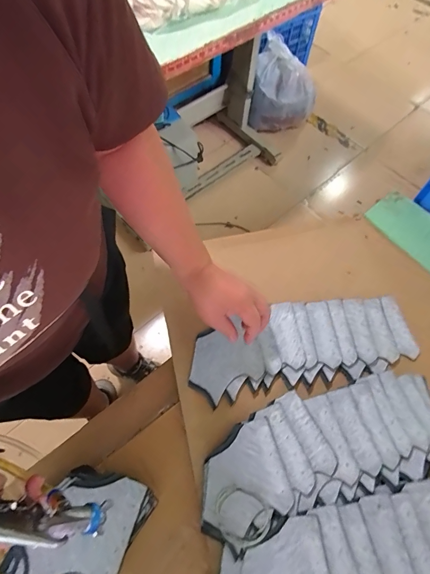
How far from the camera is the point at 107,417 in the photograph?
477 mm

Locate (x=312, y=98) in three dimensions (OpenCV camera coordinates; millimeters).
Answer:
(462, -895, 1635)

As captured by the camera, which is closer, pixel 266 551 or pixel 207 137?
pixel 266 551

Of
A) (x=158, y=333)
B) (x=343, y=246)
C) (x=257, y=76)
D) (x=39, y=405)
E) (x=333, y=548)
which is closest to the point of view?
(x=333, y=548)

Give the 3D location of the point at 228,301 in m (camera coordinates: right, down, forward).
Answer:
(0.017, 0.018, 0.439)

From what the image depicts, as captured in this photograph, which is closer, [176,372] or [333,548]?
[333,548]

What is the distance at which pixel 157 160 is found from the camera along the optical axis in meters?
0.410

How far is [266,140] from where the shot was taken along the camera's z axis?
5.614ft

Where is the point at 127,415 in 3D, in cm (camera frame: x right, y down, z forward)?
(-12.2, 17.9, 48.1)

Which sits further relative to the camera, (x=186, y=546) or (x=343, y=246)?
(x=343, y=246)

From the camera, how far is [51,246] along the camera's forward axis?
25.1 centimetres

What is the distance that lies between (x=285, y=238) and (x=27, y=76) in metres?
0.487

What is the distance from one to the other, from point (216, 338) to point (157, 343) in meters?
0.819

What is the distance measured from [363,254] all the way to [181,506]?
467mm

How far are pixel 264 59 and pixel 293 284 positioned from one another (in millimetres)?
1380

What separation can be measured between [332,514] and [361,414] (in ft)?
0.411

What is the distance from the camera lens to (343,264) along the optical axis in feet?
1.937

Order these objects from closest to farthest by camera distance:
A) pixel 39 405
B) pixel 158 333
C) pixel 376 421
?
pixel 376 421 → pixel 39 405 → pixel 158 333

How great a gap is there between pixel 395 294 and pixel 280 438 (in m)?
0.304

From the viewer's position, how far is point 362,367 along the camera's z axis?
0.506 metres

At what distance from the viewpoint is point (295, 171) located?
5.607ft

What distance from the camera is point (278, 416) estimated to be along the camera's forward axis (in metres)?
0.455

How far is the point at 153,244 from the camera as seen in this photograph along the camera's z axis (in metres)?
0.449
